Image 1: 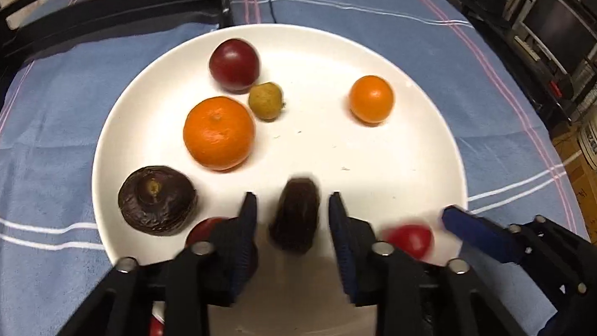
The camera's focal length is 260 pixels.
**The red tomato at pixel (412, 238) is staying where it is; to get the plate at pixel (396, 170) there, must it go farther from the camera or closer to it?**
closer

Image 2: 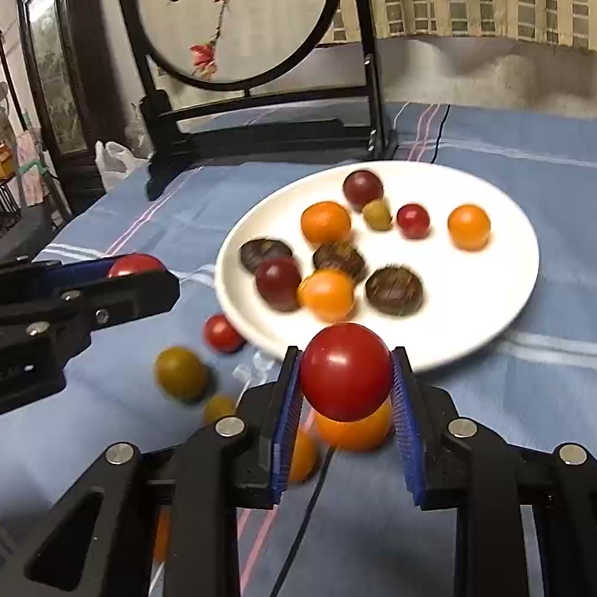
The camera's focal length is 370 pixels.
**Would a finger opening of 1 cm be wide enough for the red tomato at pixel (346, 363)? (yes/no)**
no

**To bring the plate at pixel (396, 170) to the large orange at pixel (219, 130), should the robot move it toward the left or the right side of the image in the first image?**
left

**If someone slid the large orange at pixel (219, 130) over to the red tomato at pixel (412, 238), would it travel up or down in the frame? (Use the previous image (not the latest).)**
down

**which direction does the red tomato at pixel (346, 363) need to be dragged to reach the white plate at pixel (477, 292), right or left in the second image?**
right

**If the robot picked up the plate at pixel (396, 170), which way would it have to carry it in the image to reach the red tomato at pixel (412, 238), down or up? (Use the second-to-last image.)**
down

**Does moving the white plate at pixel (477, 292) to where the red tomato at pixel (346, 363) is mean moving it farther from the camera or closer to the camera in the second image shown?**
closer

